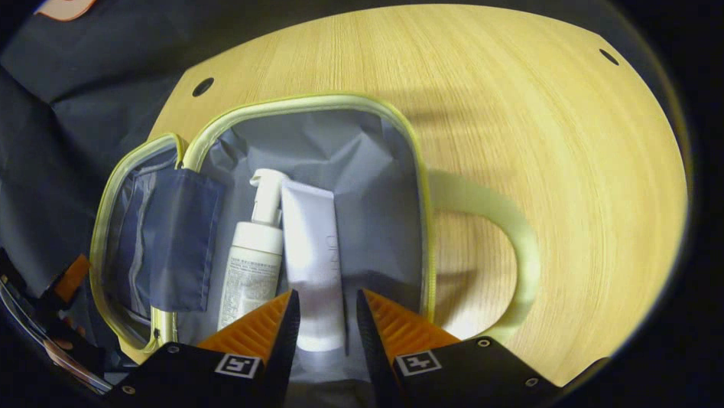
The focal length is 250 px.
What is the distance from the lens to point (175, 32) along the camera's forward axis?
231 millimetres

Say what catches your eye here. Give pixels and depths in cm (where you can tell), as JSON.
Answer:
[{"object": "wooden table", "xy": [555, 174]}, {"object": "suitcase", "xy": [296, 107], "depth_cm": 18.4}, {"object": "white pump bottle", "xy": [251, 266], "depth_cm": 16.9}, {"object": "white tube", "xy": [311, 251], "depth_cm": 17.5}]

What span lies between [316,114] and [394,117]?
66 mm

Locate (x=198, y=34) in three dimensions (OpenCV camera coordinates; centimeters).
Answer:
(-28.2, -35.2, 26.4)

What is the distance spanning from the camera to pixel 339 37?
287 mm

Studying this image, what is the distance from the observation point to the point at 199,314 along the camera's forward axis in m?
0.185

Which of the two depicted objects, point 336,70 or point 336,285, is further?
point 336,70

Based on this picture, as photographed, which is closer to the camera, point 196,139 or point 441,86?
point 196,139

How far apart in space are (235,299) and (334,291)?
0.079 meters

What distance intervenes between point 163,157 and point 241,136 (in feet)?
0.453

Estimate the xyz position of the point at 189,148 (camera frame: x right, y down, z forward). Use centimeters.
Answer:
(-16.7, -6.1, 18.9)

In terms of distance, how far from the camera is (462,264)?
18.8 centimetres

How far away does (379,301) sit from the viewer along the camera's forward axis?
13.5cm

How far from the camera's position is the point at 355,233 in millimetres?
200

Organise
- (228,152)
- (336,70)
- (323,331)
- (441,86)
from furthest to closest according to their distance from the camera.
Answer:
(336,70) > (441,86) > (228,152) > (323,331)

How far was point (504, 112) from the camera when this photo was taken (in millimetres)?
212

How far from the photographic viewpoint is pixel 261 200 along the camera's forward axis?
0.188 metres

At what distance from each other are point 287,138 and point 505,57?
31.2 centimetres
